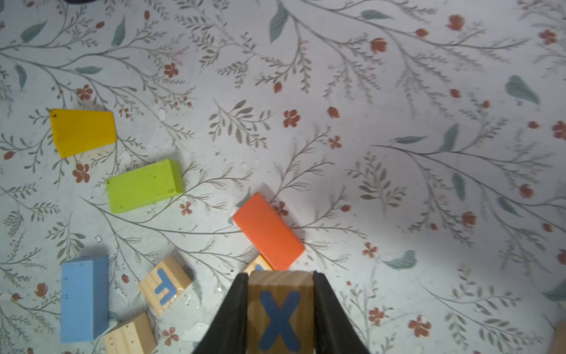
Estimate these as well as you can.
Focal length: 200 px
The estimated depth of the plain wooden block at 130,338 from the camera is 6 inches.
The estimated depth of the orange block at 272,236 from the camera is 6 inches.
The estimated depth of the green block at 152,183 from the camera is 7 inches.
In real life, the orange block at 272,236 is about 2 inches long.
